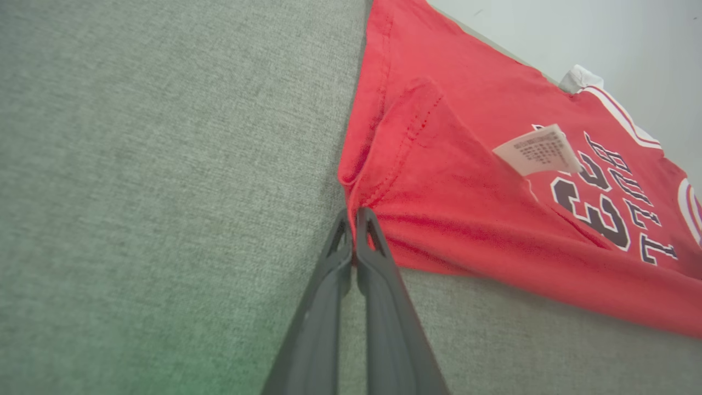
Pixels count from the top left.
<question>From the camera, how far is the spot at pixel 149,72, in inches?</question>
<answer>I'd say 4.2 in.</answer>
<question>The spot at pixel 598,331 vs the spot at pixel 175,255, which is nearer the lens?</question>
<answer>I'd say the spot at pixel 175,255.</answer>
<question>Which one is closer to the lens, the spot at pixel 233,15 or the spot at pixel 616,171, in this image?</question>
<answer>The nearer one is the spot at pixel 233,15.</answer>
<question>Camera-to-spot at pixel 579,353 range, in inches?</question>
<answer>Looks like 5.4 in.</answer>
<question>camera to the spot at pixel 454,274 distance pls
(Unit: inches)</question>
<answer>5.1 in from the camera.</answer>
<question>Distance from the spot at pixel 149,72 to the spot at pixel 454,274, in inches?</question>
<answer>~6.4 in</answer>
